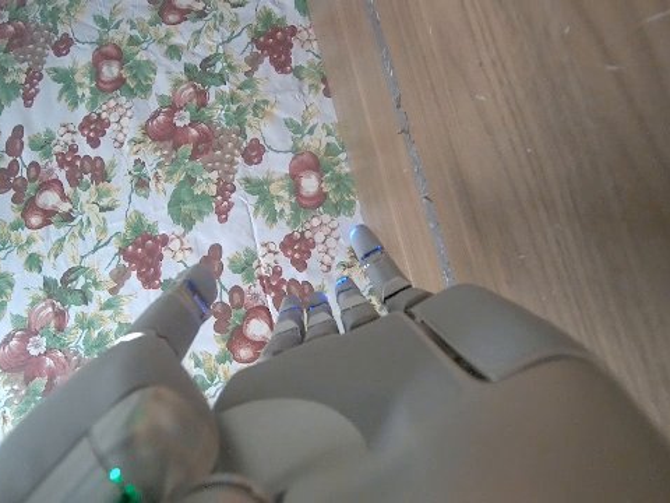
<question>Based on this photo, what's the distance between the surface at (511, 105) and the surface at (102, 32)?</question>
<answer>approx. 0.731 m</answer>
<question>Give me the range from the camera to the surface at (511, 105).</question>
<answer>approx. 0.163 m</answer>
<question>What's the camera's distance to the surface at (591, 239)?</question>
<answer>approx. 0.138 m</answer>
